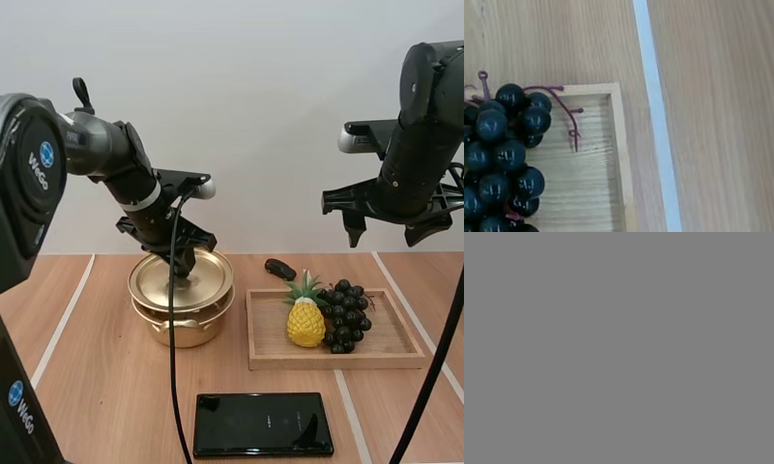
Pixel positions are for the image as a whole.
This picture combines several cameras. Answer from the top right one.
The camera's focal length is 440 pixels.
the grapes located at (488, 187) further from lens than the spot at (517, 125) No.
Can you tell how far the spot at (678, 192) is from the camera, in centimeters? 35.1 cm.
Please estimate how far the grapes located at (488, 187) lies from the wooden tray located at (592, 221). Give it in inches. 3.8 in.
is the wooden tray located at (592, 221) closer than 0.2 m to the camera No.
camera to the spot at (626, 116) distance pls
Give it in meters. 0.358 m.
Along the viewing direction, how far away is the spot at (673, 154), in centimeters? 35.9 cm.
